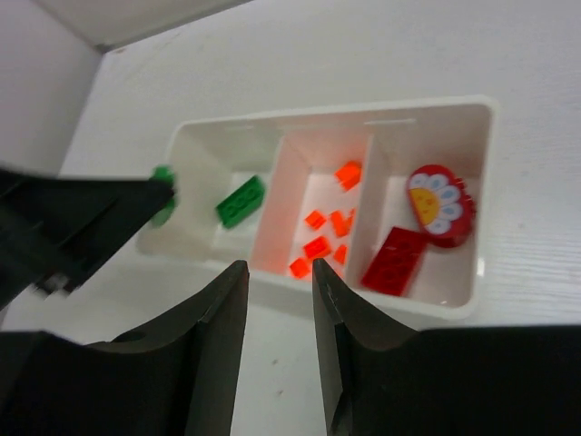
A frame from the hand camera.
Pulled directly away from the camera, would the green brick at 247,199 lead the way ahead of the red lego at 392,270? Answer: yes
Scanning the photo from left to right, which object comes up first: the green brick at 247,199 or the red lego at 392,270? Answer: the green brick
Suppose the image is a map with north at the top. Is the green brick at 247,199 north of the red lego at 392,270? Answer: yes
A shout from the camera bounces off each object. Which of the green brick at 247,199 or the red lego at 392,270 sends its echo back quicker? Answer: the red lego
Splitting the image with a vertical line between the green brick at 247,199 and the red lego at 392,270, is the red lego at 392,270 in the right or left part? Answer: right
